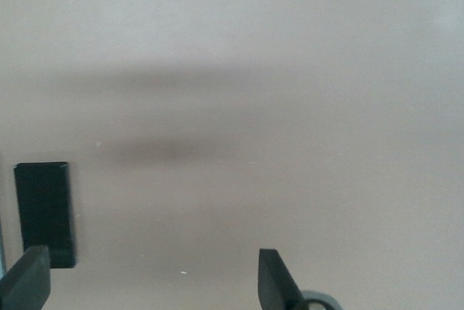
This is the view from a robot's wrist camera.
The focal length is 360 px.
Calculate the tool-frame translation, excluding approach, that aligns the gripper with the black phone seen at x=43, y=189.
left: 0.176 m, down: 0.064 m

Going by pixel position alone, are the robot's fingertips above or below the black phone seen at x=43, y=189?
below

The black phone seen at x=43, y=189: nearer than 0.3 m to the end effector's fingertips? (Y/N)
N

